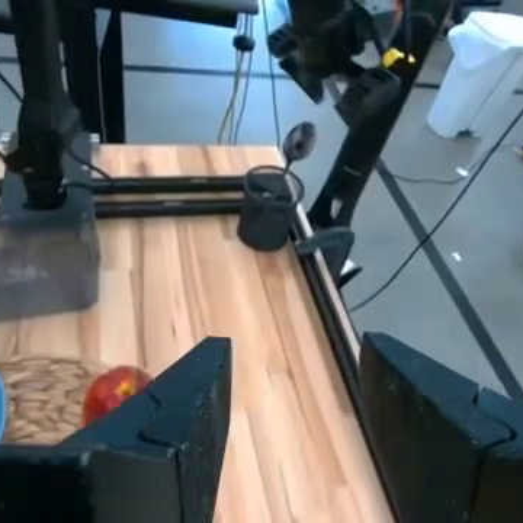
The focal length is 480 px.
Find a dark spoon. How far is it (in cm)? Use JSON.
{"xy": [295, 141], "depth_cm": 71.5}
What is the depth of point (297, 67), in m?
0.565
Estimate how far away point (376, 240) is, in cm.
206.3
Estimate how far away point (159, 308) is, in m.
0.630
